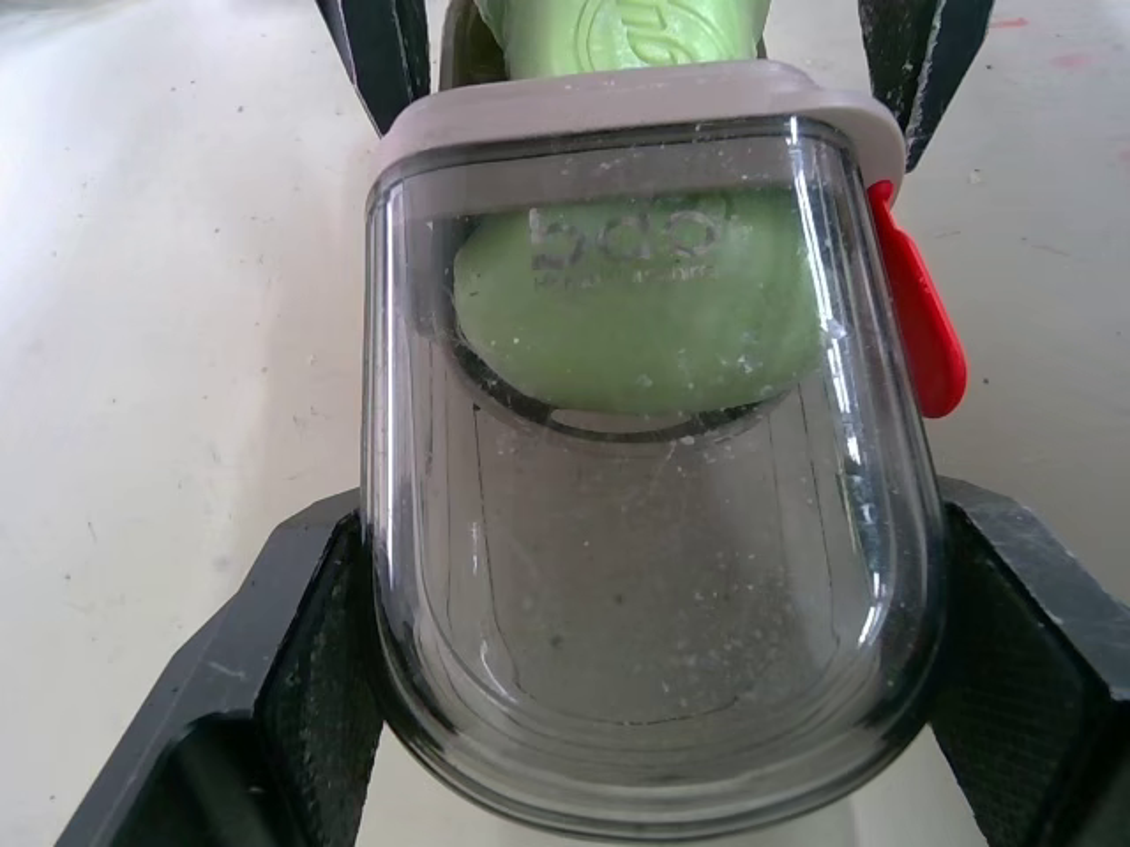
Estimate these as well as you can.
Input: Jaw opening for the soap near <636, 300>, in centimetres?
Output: approx. 2.5cm
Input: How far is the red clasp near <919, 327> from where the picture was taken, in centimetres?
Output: approx. 9.2cm
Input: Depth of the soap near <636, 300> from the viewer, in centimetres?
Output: approx. 7.6cm
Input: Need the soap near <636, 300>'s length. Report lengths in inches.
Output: approx. 1.6in
